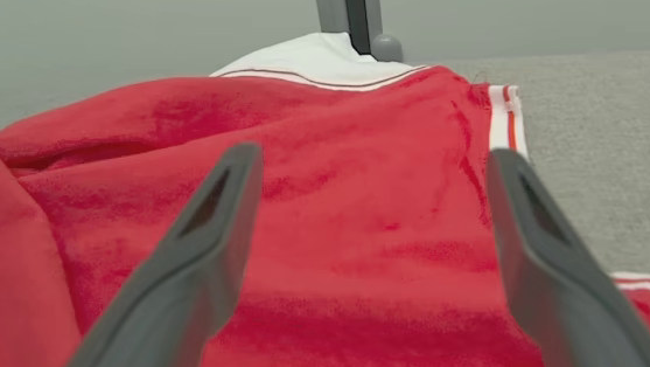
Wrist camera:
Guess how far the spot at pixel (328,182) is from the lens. approximately 25.5 cm
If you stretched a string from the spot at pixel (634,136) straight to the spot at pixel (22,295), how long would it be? approximately 26.9 cm
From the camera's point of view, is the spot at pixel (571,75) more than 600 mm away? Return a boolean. false
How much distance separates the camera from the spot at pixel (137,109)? approximately 28.2 cm
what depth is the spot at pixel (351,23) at approximately 71.4 cm
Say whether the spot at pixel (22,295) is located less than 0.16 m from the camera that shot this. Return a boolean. false
